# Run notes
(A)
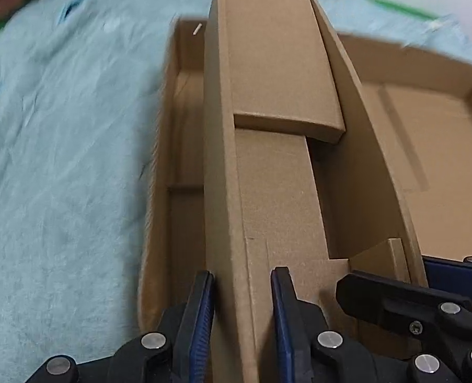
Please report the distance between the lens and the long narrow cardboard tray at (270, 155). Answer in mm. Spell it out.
one hundred eighty millimetres

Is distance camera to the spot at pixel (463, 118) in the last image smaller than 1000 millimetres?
yes

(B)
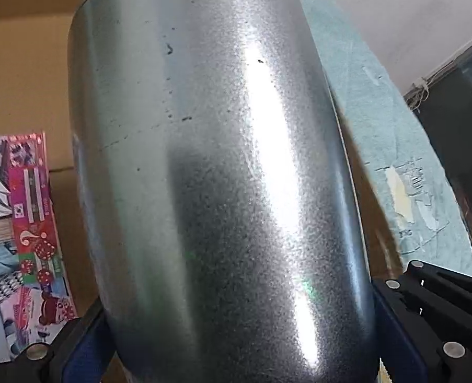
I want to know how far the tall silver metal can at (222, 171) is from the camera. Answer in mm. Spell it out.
seventy-two millimetres

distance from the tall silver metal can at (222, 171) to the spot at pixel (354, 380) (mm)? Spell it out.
sixty-seven millimetres

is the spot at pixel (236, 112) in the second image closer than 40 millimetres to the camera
no

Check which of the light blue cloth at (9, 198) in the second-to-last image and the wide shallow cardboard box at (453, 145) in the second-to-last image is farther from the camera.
the wide shallow cardboard box

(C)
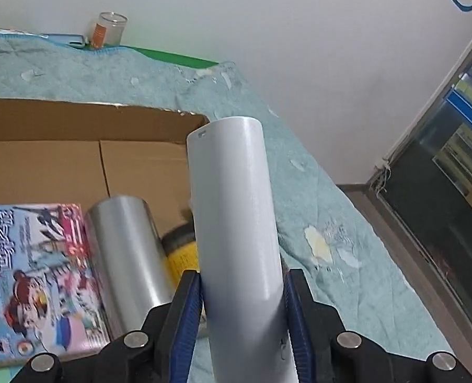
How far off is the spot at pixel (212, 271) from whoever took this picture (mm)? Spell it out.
one hundred fifteen millimetres

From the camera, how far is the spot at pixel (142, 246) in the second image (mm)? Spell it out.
seventy-three millimetres

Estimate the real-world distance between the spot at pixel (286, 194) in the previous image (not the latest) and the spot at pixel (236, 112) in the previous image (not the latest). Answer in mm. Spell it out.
twenty-three millimetres

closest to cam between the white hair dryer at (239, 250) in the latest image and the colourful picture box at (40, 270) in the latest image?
the white hair dryer

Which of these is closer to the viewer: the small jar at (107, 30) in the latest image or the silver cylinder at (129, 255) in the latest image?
the silver cylinder

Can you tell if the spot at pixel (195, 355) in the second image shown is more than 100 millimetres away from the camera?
no

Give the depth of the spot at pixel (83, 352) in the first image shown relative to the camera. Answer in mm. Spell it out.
two hundred twenty-four millimetres

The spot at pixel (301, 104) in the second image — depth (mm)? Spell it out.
eighty-three millimetres

